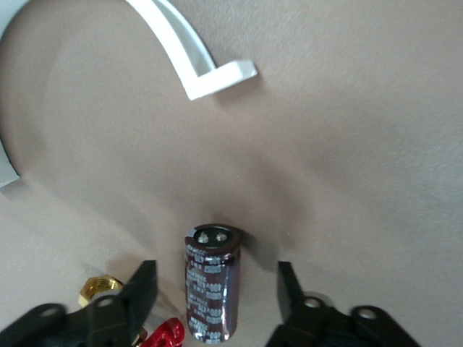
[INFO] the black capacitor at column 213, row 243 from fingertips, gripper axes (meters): left by 0.000, up by 0.029, back by 0.017
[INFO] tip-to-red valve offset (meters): left by 0.029, down by 0.035, forward by 0.002
